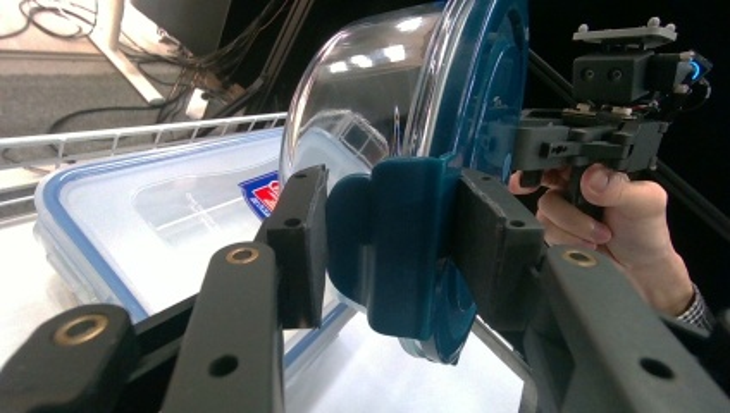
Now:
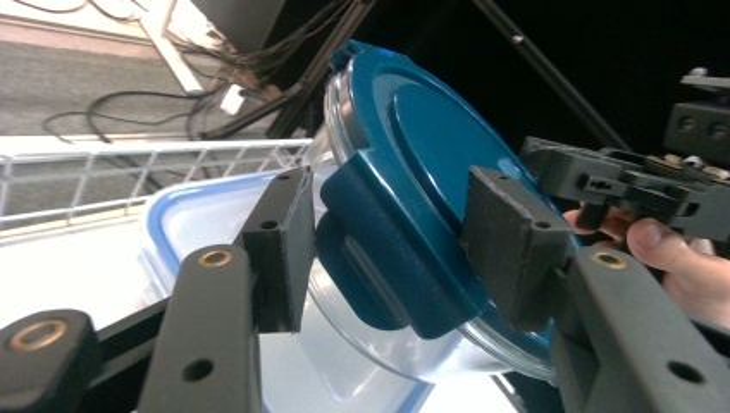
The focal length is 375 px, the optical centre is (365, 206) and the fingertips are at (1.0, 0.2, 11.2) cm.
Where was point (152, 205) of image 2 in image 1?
[47, 182]
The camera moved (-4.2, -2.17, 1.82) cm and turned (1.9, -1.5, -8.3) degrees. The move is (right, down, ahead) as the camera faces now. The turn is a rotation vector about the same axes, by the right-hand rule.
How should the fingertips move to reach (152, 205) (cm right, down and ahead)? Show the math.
In image 1: (47, 182)
Lens distortion: small
Without the rotation = (47, 182) rotated by (-1.9, 1.5, 8.3) degrees = (70, 151)
Shift in x = 70 − 152 = -82 px
Pixels from centre = 70 − 365 = -295 px
Depth = (focal length × move right − pixels from centre × move ahead) ÷ shift = (375 × (-4.2) − (-295) × 1.82) ÷ (-82) = (-1575 − (-536.9)) ÷ (-82) = -1038.1 ÷ (-82) = 12.7 cm
Right of the camera = (x − centre x) × depth ÷ focal length = (152 − 365) × 12.7 ÷ 375 = -7.2 cm
Down from the camera = (y − centre y) × depth ÷ focal length = (205 − 206) × 12.7 ÷ 375 = 0.0 cm
From the fingertips = (right, down, depth) − fingertips = (-7.2, 0.0, 12.7) − (1.0, 0.2, 11.2) = (-8.2, -0.2, 1.5) cm
If I closed now, would that point be between the fingertips? no
